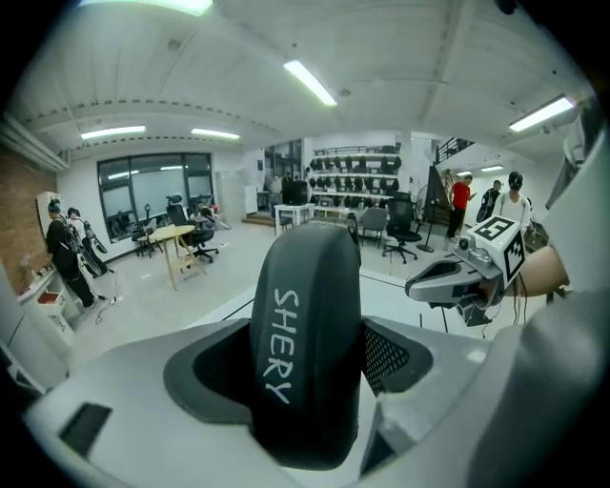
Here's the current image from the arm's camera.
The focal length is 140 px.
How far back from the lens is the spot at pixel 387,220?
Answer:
Its depth is about 2.47 metres.
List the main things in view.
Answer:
People, office chairs, tables, shelves, windows, ceiling lights, a marked hand-held device
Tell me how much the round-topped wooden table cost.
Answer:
Can't tell from the photo.
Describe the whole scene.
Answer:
A wide fisheye view shows a bright indoor workspace with white walls, ceiling lights and dark windows. Several people stand on the left and right sides, with office chairs, tables and a shelf of dark items between them. A dark gripper part with white lettering fills the foreground, and a hand-held device with black-and-white markers is on the right.
